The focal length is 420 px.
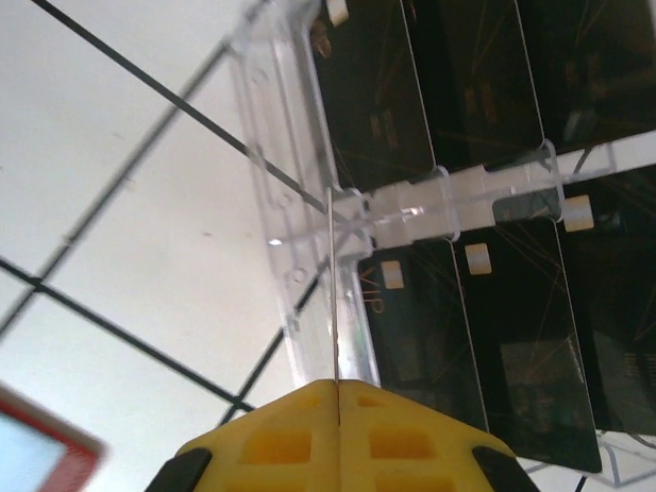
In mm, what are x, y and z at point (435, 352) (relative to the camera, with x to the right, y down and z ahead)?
(41, 40, 159)

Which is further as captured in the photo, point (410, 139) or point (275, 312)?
point (275, 312)

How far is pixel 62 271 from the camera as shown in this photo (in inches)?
6.98

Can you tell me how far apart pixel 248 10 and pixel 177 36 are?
0.122 feet

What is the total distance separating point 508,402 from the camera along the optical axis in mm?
146

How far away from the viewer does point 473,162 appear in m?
0.147

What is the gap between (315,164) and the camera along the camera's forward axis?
208 millimetres

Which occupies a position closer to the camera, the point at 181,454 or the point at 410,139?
the point at 181,454

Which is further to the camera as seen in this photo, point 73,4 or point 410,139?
point 73,4

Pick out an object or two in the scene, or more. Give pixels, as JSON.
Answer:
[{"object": "clear plastic tiered rack", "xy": [282, 182]}]

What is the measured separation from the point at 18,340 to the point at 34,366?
12mm

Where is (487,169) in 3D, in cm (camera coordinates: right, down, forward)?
(5.6, -2.7, 14.6)

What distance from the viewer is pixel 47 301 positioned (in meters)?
0.175

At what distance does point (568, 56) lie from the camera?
131 mm

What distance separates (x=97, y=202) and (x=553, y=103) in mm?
181

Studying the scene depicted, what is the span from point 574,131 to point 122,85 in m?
0.182

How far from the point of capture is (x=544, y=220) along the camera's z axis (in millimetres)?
138

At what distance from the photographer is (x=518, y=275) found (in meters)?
0.143
